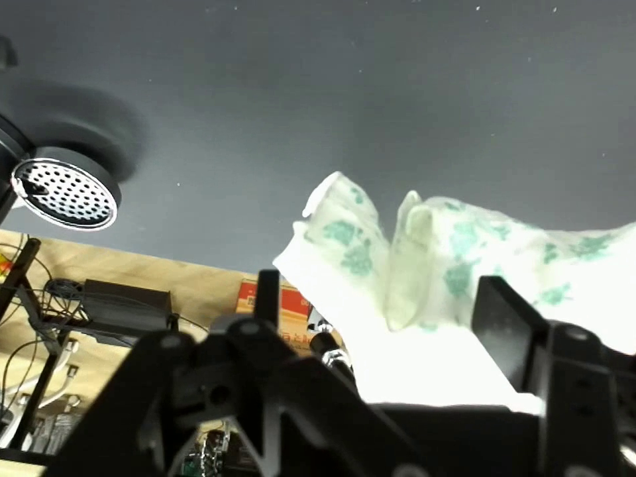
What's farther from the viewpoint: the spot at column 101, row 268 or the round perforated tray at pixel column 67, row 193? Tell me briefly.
The spot at column 101, row 268.
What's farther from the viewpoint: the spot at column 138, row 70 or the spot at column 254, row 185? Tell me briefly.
The spot at column 254, row 185.
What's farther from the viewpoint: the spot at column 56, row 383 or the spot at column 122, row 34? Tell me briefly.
The spot at column 56, row 383.
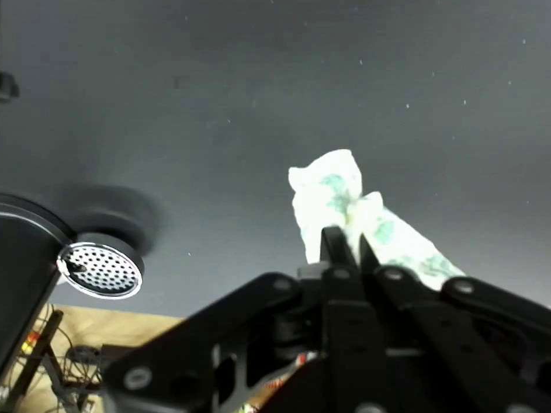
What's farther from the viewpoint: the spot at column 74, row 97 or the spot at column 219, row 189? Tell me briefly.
The spot at column 219, row 189.
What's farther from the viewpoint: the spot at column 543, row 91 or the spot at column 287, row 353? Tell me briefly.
The spot at column 543, row 91.
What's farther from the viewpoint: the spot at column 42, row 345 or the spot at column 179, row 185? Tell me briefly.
The spot at column 42, row 345.
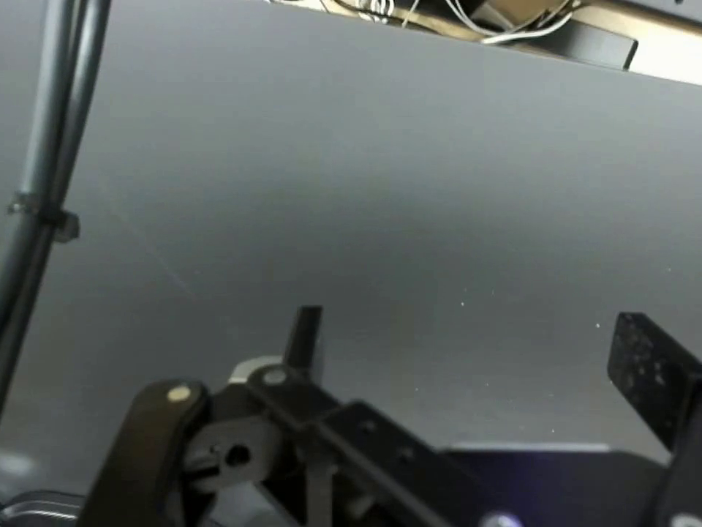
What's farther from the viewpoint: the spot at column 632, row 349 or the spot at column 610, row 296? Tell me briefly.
The spot at column 610, row 296.
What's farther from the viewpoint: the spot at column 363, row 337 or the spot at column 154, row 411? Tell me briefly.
The spot at column 363, row 337.
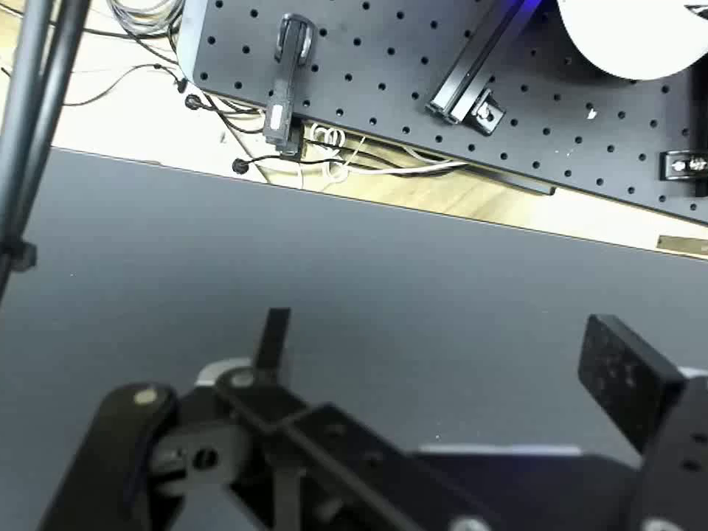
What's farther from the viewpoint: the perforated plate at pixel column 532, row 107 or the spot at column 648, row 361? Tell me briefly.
The perforated plate at pixel column 532, row 107.
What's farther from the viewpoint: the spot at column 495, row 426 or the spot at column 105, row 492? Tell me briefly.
The spot at column 495, row 426.
